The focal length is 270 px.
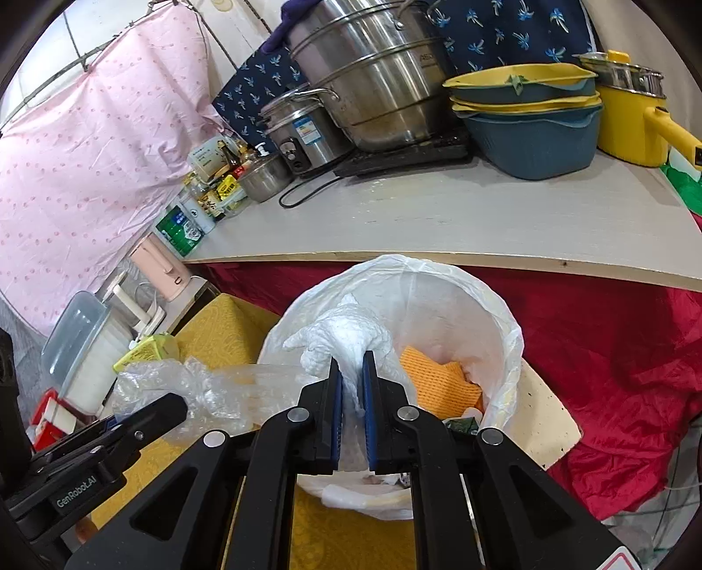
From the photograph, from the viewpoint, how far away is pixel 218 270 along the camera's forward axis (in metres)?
0.926

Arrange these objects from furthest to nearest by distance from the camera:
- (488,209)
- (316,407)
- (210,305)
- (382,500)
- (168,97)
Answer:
(168,97)
(210,305)
(488,209)
(382,500)
(316,407)

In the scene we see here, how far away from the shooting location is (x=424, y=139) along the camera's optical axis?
0.412 m

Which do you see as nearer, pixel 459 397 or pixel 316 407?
pixel 316 407

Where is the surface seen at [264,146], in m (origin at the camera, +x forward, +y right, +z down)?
(1.019, -0.387, -0.648)

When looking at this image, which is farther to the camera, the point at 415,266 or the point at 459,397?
the point at 459,397

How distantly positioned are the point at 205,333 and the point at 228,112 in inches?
42.94

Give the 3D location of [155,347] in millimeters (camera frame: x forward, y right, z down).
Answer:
(390, -355, 95)

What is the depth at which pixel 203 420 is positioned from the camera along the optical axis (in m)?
0.109

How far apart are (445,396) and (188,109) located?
4.562ft

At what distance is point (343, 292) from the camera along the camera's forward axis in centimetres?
32.1

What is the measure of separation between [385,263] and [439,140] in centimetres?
25.9

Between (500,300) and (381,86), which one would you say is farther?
(381,86)

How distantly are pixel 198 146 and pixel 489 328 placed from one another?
4.451ft

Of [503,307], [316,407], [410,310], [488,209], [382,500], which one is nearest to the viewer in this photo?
[316,407]

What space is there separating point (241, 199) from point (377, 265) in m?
0.785

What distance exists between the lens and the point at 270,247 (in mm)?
497

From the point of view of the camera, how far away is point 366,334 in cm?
12.6

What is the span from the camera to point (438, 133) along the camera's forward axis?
0.405m

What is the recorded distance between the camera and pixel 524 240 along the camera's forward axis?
0.224 metres

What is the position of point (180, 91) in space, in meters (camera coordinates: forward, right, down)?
(0.764, -0.767, -0.906)

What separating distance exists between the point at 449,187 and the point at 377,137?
0.178m

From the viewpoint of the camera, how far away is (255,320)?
1.668 feet
